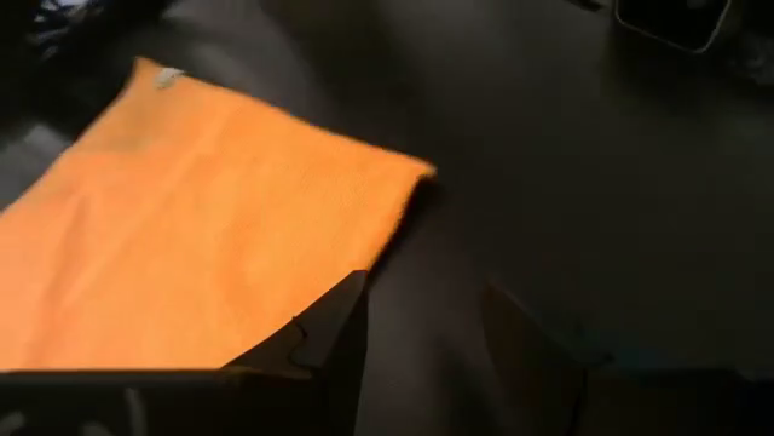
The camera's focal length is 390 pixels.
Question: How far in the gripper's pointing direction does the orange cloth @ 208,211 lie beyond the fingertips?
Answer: 4.3 in

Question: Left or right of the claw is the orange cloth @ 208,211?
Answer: Left

